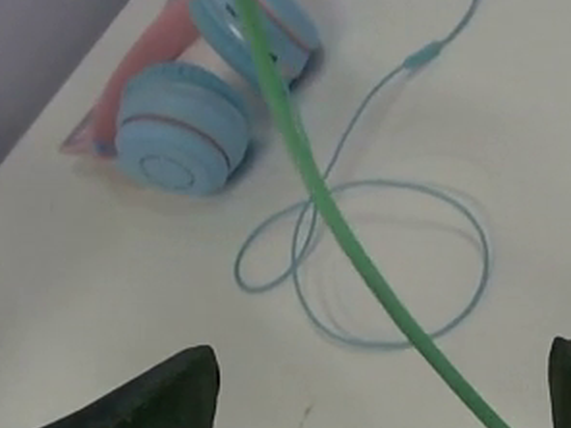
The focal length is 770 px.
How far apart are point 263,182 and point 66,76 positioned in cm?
36.5

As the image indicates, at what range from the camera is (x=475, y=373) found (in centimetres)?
33.1

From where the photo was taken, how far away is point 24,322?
1.826 feet

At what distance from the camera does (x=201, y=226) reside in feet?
1.624

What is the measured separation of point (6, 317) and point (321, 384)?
0.946ft

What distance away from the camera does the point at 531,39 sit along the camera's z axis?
16.21 inches

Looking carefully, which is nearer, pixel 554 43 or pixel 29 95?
pixel 554 43

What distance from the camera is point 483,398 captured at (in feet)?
1.059

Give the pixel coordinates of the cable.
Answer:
[350,243]

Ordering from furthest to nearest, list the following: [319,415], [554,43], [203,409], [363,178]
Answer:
[363,178] > [554,43] > [319,415] > [203,409]

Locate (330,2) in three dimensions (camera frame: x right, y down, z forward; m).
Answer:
(0.032, -0.144, 0.534)

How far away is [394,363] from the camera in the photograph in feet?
1.181

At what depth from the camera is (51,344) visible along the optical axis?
1.730 ft

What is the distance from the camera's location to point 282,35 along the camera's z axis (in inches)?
18.32

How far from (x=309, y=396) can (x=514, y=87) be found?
0.195 m

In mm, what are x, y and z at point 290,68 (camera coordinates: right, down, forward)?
(4, -89, 480)

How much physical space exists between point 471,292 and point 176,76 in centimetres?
21.3

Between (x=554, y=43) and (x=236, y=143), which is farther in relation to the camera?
(x=236, y=143)
